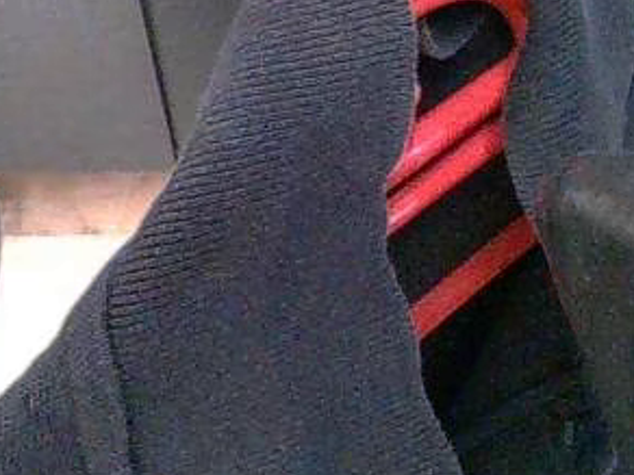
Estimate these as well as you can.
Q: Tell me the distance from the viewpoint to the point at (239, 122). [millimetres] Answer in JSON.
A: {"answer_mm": 111}
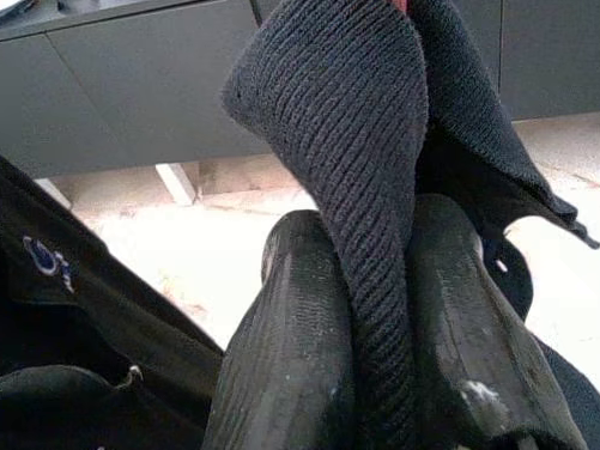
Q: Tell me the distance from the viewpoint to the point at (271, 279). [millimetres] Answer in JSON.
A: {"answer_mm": 69}
